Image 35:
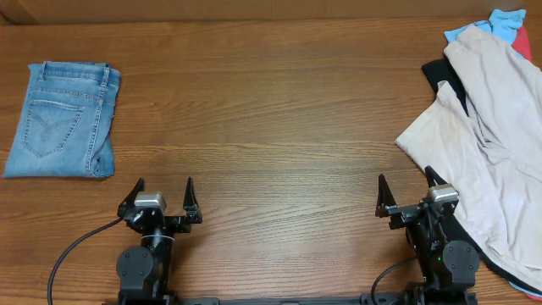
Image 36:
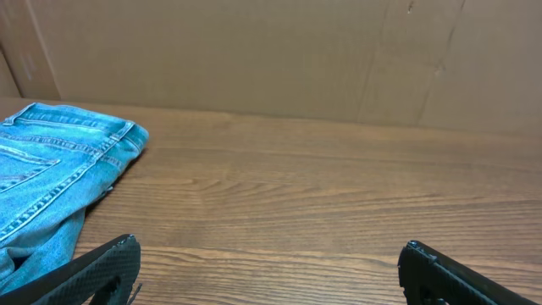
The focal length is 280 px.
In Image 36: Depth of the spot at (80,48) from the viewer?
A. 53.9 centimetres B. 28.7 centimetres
A
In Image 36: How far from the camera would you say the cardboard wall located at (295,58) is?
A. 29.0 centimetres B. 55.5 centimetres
B
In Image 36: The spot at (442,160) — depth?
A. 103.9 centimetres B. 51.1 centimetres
B
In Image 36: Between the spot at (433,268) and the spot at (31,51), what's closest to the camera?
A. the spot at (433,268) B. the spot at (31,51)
A
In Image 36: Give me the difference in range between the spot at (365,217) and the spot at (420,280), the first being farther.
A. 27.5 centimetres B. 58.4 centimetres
A
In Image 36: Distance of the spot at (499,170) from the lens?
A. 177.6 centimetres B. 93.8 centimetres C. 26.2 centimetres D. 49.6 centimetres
D
